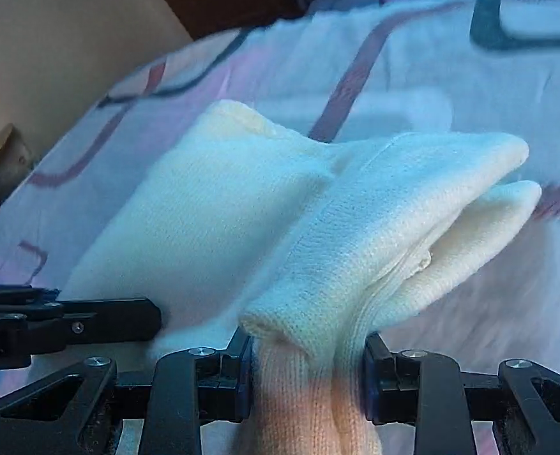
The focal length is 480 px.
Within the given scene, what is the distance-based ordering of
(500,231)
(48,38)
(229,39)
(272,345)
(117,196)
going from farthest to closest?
(48,38) > (229,39) > (117,196) > (500,231) > (272,345)

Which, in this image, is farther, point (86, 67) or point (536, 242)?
point (86, 67)

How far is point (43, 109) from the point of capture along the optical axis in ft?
6.89

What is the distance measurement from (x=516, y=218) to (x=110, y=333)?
15.0cm

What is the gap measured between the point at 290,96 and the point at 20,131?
2079mm

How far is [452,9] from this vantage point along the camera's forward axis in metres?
0.38

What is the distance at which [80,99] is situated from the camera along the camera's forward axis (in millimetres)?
2239

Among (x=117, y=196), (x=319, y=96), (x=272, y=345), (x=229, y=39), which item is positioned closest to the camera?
(x=272, y=345)

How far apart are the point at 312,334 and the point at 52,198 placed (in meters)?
0.48

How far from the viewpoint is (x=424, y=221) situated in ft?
0.44

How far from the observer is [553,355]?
0.522 feet

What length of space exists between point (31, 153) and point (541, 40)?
225.9 centimetres

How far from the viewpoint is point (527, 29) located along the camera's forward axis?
301 mm

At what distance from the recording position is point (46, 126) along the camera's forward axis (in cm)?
212.3

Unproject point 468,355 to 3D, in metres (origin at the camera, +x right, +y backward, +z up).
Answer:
(0.077, -0.181, -0.053)

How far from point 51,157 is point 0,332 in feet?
1.75

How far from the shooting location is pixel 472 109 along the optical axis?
0.28 metres

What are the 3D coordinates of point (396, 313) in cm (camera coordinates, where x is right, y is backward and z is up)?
(3.3, -13.3, -2.5)

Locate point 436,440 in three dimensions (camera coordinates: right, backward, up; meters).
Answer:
(0.023, -0.064, -0.032)

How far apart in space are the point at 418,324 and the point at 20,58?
7.791 feet

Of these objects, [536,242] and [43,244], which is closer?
[536,242]

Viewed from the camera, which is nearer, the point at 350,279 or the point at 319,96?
the point at 350,279

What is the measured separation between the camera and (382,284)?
0.13 m
